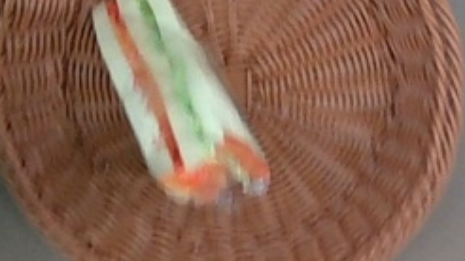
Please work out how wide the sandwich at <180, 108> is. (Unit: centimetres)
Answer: It measures about 5.5 centimetres.
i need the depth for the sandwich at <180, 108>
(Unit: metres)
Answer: 0.392 metres or so.
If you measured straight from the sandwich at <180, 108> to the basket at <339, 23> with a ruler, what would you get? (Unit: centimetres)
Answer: 13.5 centimetres or so.
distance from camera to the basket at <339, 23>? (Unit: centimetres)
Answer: I'd say 47.5 centimetres.
